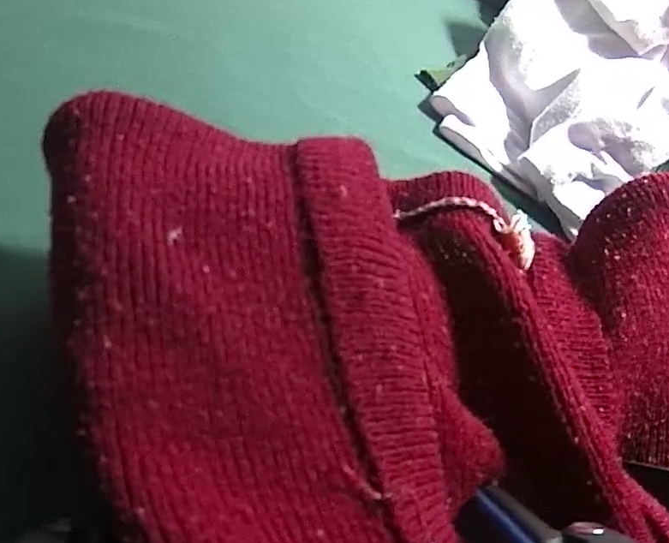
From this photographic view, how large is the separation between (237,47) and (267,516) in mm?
268

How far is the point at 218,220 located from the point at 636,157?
11.64 inches

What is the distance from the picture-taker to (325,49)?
1.195 ft

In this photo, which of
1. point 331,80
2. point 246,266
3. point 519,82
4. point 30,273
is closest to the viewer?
point 246,266

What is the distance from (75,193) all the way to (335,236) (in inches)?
2.45

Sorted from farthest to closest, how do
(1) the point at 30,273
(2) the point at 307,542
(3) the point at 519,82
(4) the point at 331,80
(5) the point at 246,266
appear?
1. (3) the point at 519,82
2. (4) the point at 331,80
3. (1) the point at 30,273
4. (5) the point at 246,266
5. (2) the point at 307,542

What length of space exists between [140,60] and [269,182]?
0.532ft

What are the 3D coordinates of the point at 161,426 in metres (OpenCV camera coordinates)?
(-0.033, 0.029, 0.117)

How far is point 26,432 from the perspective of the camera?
0.16m

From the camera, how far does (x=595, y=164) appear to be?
0.35 m

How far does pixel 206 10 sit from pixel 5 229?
196 millimetres

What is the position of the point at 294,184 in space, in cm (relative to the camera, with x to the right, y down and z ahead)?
(-1.0, -2.2, 15.9)

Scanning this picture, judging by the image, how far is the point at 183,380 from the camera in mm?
123

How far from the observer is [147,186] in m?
0.15

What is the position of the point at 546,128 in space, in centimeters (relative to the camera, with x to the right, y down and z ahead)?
(12.4, -8.7, 36.1)

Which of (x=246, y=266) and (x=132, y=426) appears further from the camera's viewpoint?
(x=246, y=266)

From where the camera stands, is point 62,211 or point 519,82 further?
point 519,82

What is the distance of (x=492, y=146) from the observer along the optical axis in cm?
36.9

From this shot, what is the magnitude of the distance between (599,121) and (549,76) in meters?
0.06

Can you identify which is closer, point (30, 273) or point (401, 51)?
point (30, 273)

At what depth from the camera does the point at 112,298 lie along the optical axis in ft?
0.42

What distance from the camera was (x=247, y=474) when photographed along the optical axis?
116 mm

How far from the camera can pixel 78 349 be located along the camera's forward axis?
4.83 inches
